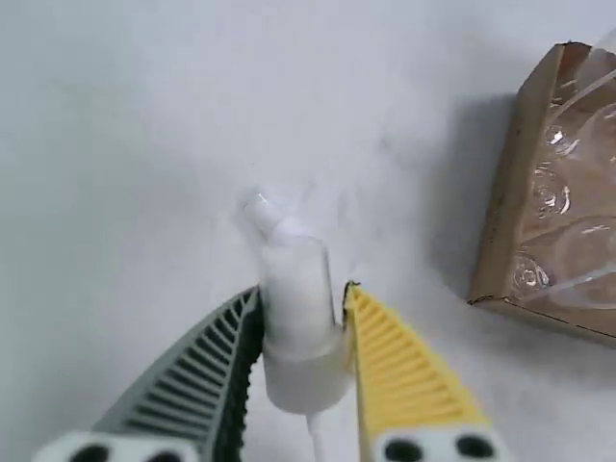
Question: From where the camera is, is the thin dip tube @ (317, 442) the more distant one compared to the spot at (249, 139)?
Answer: No

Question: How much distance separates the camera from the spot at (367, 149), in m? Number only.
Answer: 0.303

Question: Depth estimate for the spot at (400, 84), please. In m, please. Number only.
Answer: 0.313

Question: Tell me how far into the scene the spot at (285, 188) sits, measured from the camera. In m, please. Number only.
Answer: 0.297

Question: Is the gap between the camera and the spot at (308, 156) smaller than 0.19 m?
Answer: No

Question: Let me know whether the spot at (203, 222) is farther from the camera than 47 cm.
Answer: No

